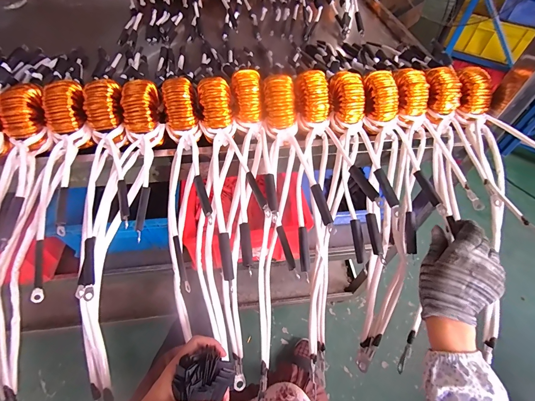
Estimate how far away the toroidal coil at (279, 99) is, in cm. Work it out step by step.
Opposite edges: (277, 74), (281, 129)
Real size ≈ 8.2 cm
Size in pixels = √((281 - 277)² + (129 - 74)²) = 55 px
Focal length ≈ 290 px
Distance from the camera = focal length × real size / size in pixels = 290 × 8.2 / 55 = 43.2 cm
